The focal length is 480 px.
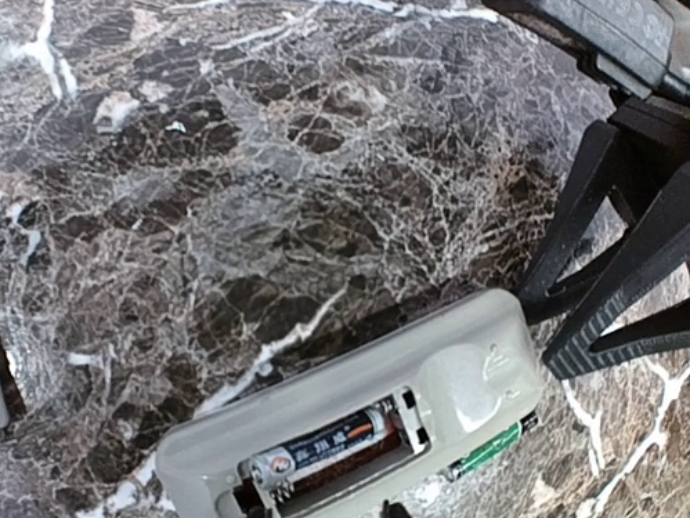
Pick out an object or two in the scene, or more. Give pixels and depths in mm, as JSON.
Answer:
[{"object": "batteries", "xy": [324, 449], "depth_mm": 126}, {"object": "remote control", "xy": [345, 390], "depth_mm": 133}]

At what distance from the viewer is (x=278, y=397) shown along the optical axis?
0.423 ft

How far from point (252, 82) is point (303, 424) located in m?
0.115

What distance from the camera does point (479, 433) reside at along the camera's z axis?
0.478 ft

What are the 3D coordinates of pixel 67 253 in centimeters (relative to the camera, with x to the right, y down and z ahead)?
(-8.7, -0.2, 13.1)

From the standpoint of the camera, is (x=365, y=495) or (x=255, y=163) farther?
(x=255, y=163)

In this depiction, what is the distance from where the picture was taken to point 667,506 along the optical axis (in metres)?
0.204

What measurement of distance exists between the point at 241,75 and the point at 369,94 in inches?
1.90

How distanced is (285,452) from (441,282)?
0.083m

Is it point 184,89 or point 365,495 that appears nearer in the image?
point 365,495

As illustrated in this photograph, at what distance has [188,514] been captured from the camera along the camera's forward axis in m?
0.114

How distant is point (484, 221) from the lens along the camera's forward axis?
0.180 meters

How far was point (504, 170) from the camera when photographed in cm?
18.7

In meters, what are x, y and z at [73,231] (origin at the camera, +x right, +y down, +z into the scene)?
(-0.085, -0.009, 0.132)

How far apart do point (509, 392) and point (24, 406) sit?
0.160 m

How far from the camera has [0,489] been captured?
112mm

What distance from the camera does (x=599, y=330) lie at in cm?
13.3

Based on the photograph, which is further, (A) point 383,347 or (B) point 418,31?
(B) point 418,31
